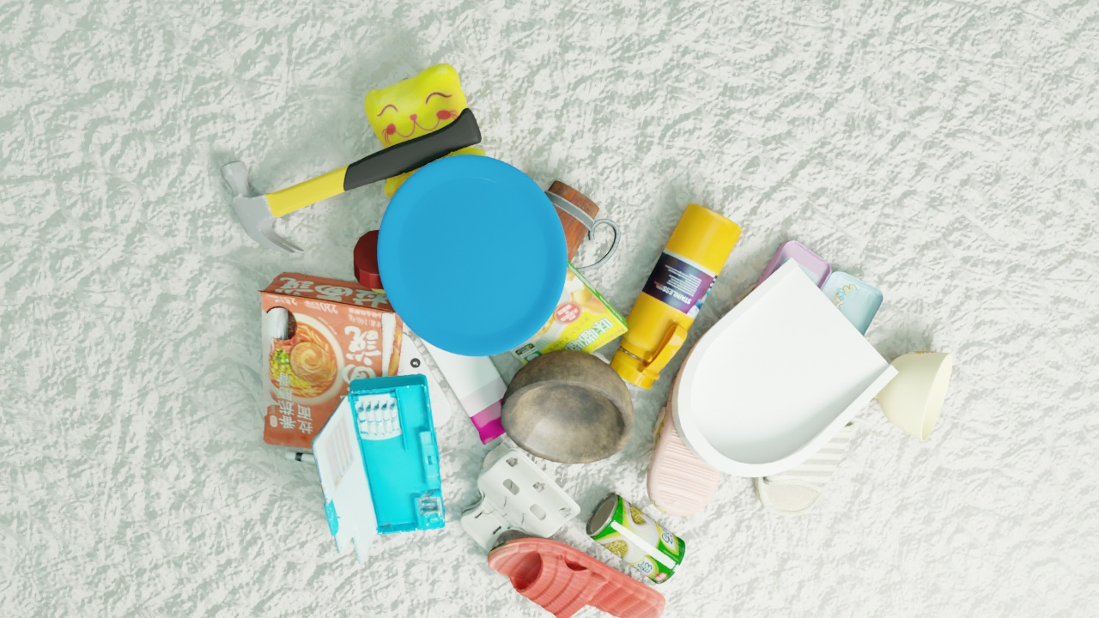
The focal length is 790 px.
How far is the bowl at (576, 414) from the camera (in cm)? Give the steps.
Edge pixels: (501, 408), (633, 408)
Real span parallel to the image plane ~ 16.3 cm
Span in the image = 633 - 501 = 132 px
Depth = focal length * real span / span in the image = 790 * 16.3 / 132 = 97.6 cm
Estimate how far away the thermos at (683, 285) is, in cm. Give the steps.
Edge pixels: (717, 212), (628, 382)
Real span parallel to the image plane ~ 23.9 cm
Span in the image = sqrt((717 - 628)**2 + (382 - 212)**2) = 192 px
Depth = focal length * real span / span in the image = 790 * 23.9 / 192 = 98.3 cm
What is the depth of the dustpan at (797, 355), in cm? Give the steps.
Edge pixels: (695, 453), (845, 315)
Real span parallel to the image plane ~ 24.7 cm
Span in the image = sqrt((845 - 695)**2 + (453 - 315)**2) = 204 px
Depth = focal length * real span / span in the image = 790 * 24.7 / 204 = 95.7 cm
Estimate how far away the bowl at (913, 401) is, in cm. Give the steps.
Edge pixels: (942, 352), (905, 433)
Real span parallel to the image plane ~ 11.6 cm
Span in the image = sqrt((942 - 905)**2 + (433 - 352)**2) = 89 px
Depth = focal length * real span / span in the image = 790 * 11.6 / 89 = 103.0 cm
